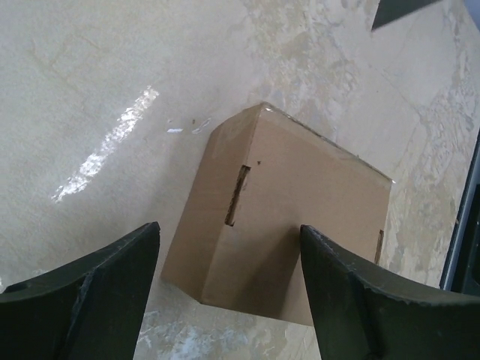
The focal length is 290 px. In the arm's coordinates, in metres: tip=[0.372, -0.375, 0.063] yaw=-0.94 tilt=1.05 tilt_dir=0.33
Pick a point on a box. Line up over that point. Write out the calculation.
Box: pixel (271, 178)
Spot straight below the gripper: (228, 230)
Gap right in the picture ~ 0.017 m
Gap up in the picture ~ 0.026 m
Picture right, in the arm's axes = (cos(yaw), sin(yaw)) = (cos(-0.94), sin(-0.94)) = (0.590, -0.808)
Picture up, in the arm's axes = (-sin(yaw), cos(yaw)) = (0.808, 0.590)
Move = gap right * picture right + gap up * picture up = 0.017 * (0.590, -0.808) + 0.026 * (0.808, 0.590) = (0.031, 0.002) m
Goal = tip + move = (0.372, -0.375) + (0.031, 0.002) = (0.403, -0.373) m
Distance to move = sqrt(0.031**2 + 0.002**2) = 0.031 m
Lined up to begin with (within 0.02 m)? 0.031 >= 0.02, so no
